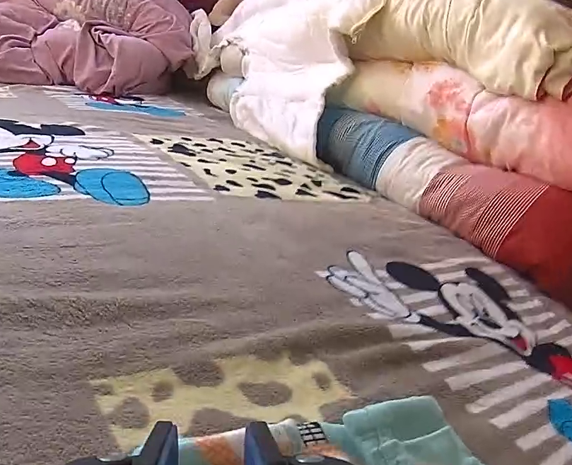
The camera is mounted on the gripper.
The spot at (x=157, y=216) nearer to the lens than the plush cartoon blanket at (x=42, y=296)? no
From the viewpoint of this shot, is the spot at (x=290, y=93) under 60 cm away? no
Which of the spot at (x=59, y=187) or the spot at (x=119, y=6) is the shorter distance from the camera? the spot at (x=59, y=187)
